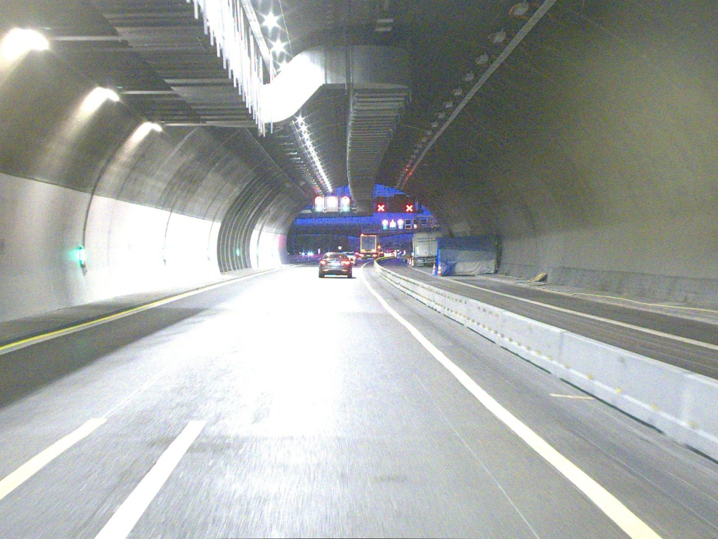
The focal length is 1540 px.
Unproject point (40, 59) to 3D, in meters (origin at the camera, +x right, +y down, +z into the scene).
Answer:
(-5.63, -3.68, 27.09)

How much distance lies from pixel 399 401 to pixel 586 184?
45348mm

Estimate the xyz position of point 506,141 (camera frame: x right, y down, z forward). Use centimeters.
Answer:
(660, -568, 6901)

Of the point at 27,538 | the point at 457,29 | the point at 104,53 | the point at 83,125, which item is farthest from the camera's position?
the point at 457,29

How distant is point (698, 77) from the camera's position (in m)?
35.6

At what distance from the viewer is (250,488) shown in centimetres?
993

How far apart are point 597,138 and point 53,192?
22.6 metres

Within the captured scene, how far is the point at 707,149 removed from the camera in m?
39.9

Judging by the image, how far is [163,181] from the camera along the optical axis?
52185 mm

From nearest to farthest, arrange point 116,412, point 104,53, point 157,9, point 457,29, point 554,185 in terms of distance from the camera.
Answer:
1. point 116,412
2. point 157,9
3. point 104,53
4. point 457,29
5. point 554,185

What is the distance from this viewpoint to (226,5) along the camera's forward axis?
26432 millimetres

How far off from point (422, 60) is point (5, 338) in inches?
931

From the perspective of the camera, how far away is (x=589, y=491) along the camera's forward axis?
32.8 ft

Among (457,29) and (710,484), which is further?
(457,29)

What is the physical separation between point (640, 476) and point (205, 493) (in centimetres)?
309

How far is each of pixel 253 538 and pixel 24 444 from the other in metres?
4.61

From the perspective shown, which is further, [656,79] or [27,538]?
[656,79]

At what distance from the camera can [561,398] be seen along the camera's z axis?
1620 centimetres

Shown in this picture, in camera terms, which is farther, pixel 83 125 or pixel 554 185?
pixel 554 185

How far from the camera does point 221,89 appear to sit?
3419cm

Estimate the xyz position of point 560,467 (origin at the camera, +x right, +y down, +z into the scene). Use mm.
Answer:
(1450, 1415, 11114)

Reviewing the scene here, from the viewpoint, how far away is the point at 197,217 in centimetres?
6711

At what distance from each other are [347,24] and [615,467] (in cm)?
3369
